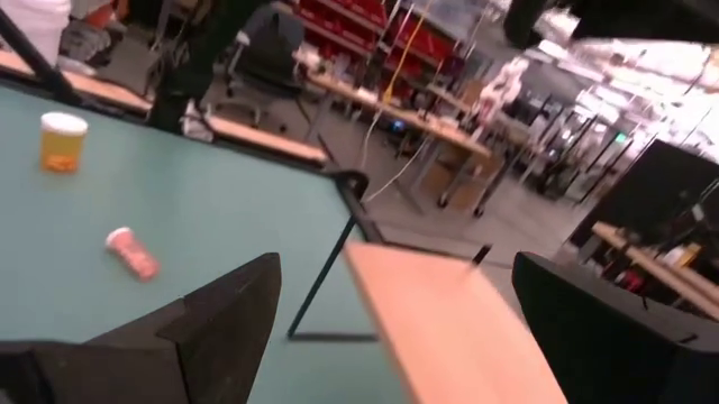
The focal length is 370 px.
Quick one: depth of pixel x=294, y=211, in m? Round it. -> approximately 0.66 meters
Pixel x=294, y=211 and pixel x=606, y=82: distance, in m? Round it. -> approximately 5.36 meters
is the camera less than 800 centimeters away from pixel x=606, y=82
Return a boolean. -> true
